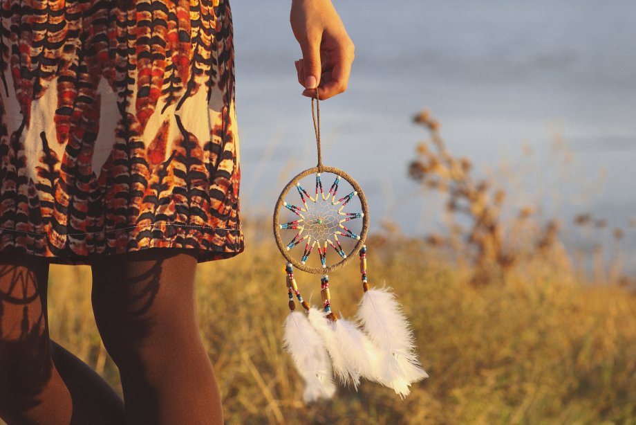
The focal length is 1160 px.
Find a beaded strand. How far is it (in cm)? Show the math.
Pixel: (363, 268)
Edge pixels: (362, 245), (365, 291)
Span in pixels = √((365 − 362)² + (291 − 245)²) = 46 px
True span ≈ 5.2 cm
Distance from the camera = focal length × true span / span in pixels = 1160 × 5.2 / 46 = 131.1 cm
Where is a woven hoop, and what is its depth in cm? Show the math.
Pixel: (361, 232)
Edge pixels: (309, 271), (332, 167)
Span in pixels = √((332 − 309)² + (271 − 167)²) = 107 px
True span ≈ 11.6 cm
Distance from the camera = focal length × true span / span in pixels = 1160 × 11.6 / 107 = 125.8 cm
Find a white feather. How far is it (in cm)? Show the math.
Pixel: (391, 340)
Edge pixels: (372, 290), (409, 392)
Span in pixels = √((409 − 372)² + (392 − 290)²) = 109 px
True span ≈ 12.4 cm
Distance from the camera = focal length × true span / span in pixels = 1160 × 12.4 / 109 = 132.0 cm
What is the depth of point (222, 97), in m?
1.20
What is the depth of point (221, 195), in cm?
118.7
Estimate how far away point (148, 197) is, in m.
1.16
